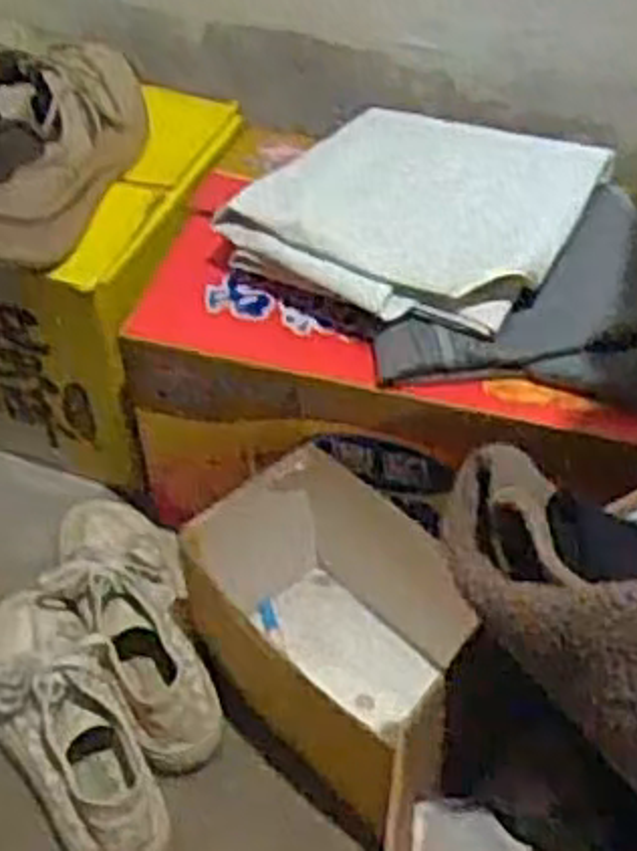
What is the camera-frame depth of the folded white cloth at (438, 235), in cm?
86.5
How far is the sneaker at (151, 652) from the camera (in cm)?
89.0
